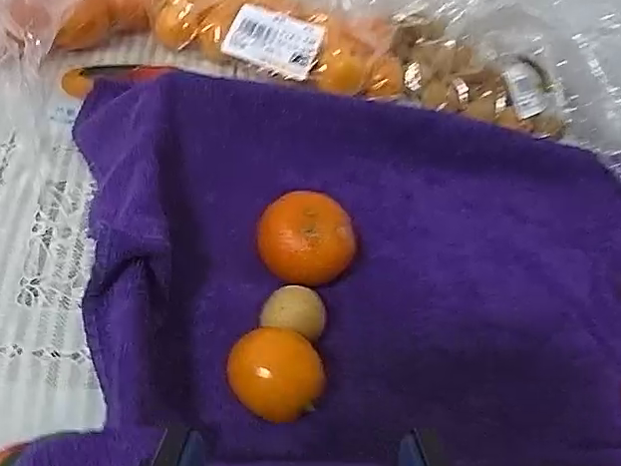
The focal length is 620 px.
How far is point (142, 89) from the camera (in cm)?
28.3
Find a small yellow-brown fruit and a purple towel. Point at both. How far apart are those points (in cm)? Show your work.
Small yellow-brown fruit: at (294, 310), depth ≈ 23.5 cm
Purple towel: at (462, 216), depth ≈ 33.0 cm
Difference in the image plane ≈ 10.4 cm
Depth difference = 33.0 - 23.5 = 9.5 cm
Straight-line distance = √(difference in the image plane² + depth difference²) = √(10.4² + 9.5²) = 14.1 cm
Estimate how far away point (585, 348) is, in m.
0.291
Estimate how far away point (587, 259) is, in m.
0.336
